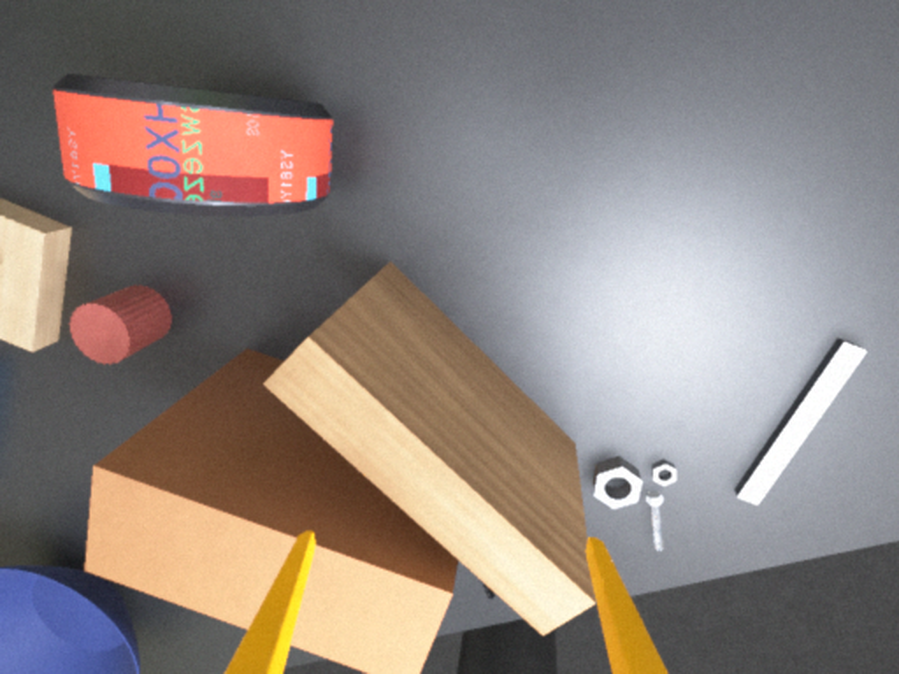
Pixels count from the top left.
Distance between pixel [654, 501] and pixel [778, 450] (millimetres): 57
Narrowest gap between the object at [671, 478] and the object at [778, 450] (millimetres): 28
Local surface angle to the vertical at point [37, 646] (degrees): 45
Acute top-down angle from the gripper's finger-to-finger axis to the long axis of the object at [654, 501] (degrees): 78
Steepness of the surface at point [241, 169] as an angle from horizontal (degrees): 42
